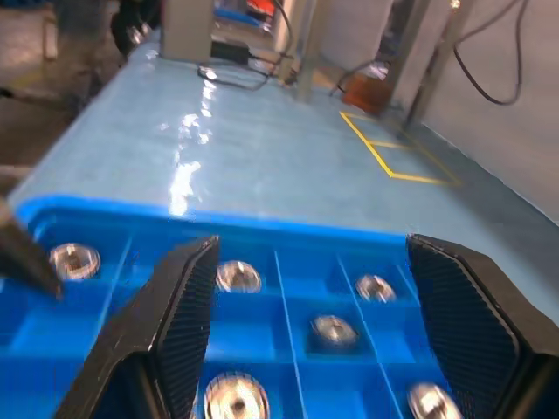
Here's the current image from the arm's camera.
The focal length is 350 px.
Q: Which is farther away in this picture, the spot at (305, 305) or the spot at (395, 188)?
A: spot at (395, 188)
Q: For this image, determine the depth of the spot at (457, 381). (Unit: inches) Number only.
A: 3.0
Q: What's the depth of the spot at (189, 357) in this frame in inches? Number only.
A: 2.9
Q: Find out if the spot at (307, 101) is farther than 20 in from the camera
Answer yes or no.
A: Yes
